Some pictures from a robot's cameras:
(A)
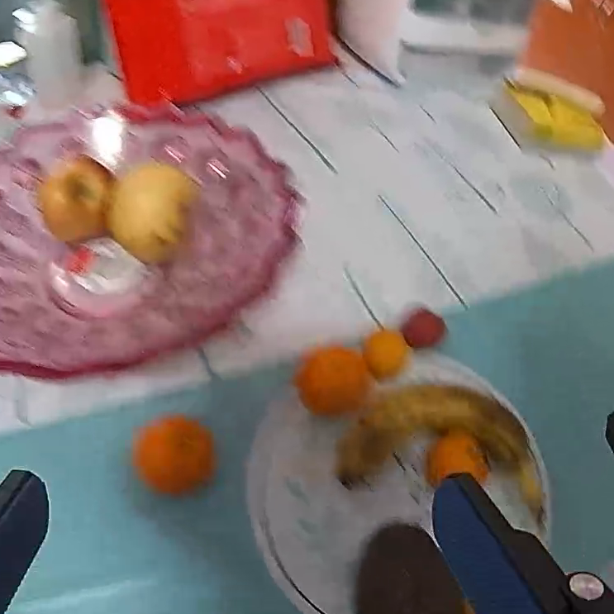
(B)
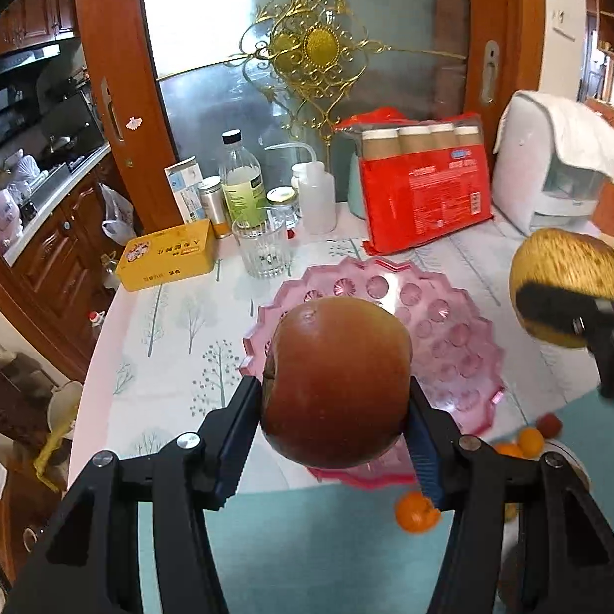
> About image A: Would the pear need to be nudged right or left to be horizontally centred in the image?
right
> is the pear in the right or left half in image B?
right
